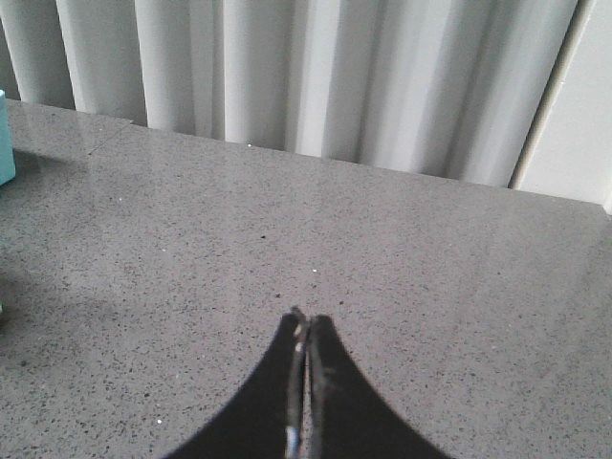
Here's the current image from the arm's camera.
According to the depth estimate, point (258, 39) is sixty-three centimetres from the camera.
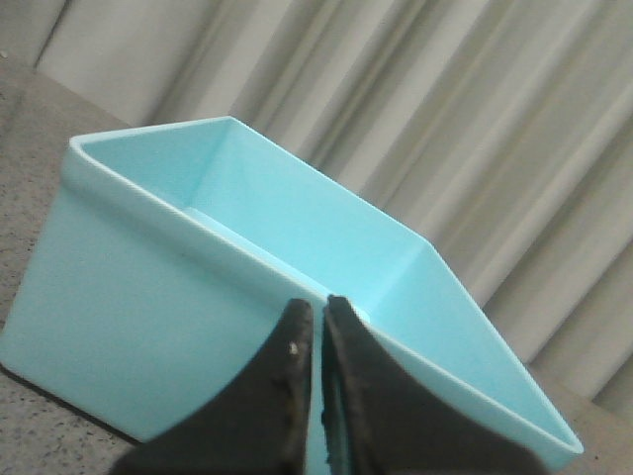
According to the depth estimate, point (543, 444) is twenty centimetres from the camera.
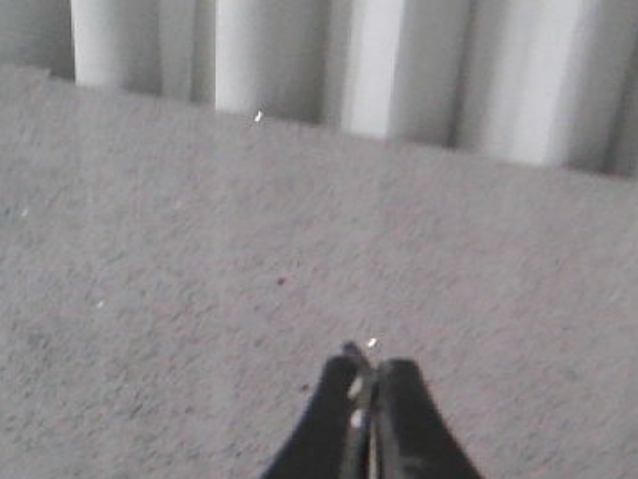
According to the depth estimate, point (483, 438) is forty-four centimetres from the camera.
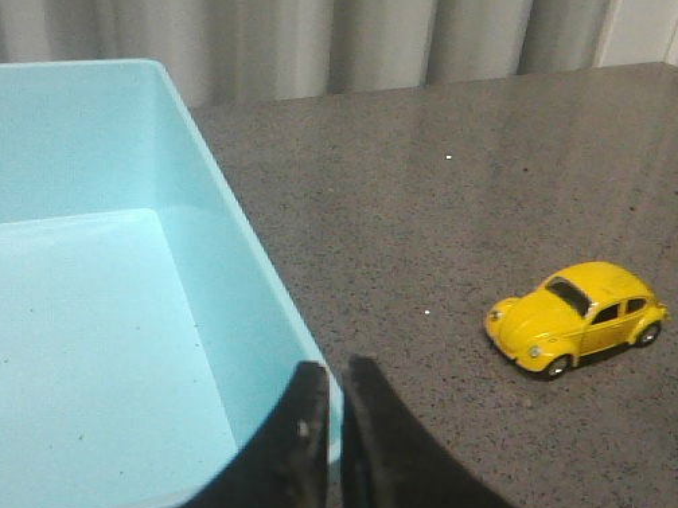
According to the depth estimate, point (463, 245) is forty-seven centimetres from the camera.
